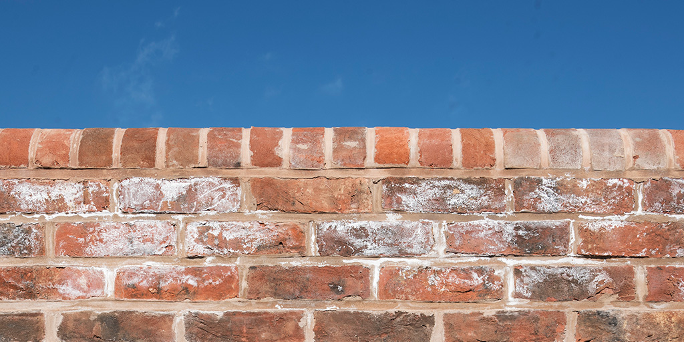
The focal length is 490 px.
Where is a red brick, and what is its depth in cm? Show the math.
Location: (508, 237)
Edge pixels: (447, 237), (568, 237)
Span in the image = 568 - 447 = 121 px
Real span ≈ 21.4 cm
Distance from the camera = focal length · real span / span in the image = 490 · 21.4 / 121 = 86.7 cm
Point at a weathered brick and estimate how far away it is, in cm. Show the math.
Location: (439, 284)
Edge pixels: (379, 284), (502, 285)
Span in the image = √((502 - 379)² + (285 - 284)²) = 123 px
Real span ≈ 21.6 cm
Distance from the camera = focal length · real span / span in the image = 490 · 21.6 / 123 = 86.0 cm
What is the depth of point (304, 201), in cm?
85.9
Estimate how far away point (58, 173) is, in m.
0.89
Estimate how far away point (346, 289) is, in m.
0.86
